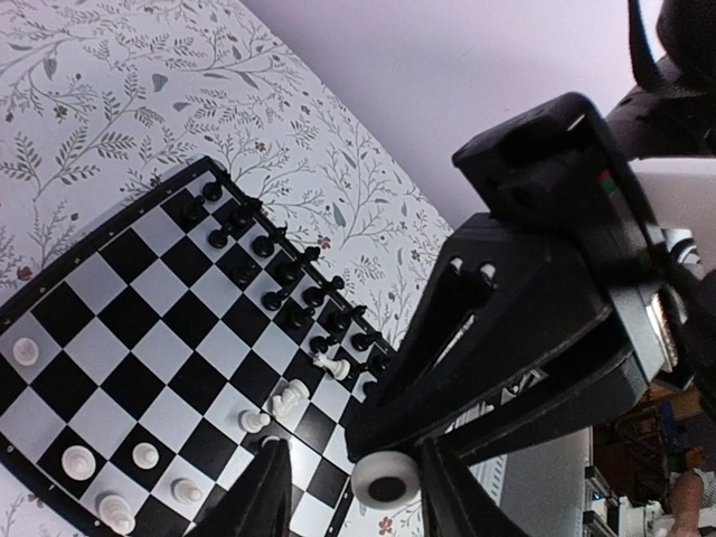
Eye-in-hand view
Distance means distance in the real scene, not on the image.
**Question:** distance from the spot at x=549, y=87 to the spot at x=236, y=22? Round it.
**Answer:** 48 cm

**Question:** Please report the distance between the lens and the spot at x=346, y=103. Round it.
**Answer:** 62 cm

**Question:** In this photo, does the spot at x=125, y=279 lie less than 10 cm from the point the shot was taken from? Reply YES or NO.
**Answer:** NO

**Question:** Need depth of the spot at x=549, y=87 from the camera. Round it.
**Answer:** 49 cm

